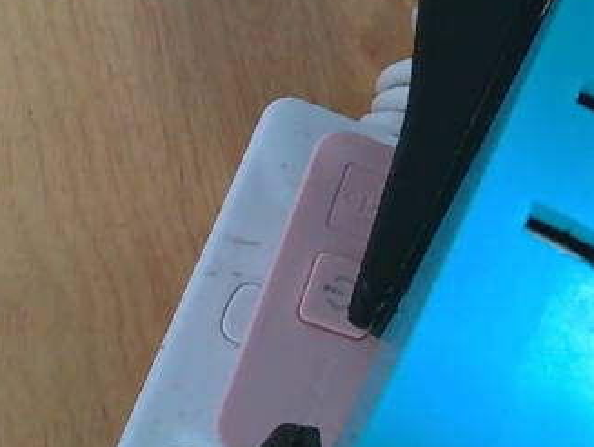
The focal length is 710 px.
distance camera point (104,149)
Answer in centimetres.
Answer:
Estimated at 21.8 centimetres.
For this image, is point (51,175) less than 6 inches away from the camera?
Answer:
No
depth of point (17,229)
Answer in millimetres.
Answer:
That's 209 millimetres.
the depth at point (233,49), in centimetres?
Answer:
Maybe 23.2 centimetres.
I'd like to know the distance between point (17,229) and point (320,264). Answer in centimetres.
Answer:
Roughly 11.2 centimetres.
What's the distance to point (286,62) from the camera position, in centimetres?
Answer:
Roughly 23.2 centimetres.
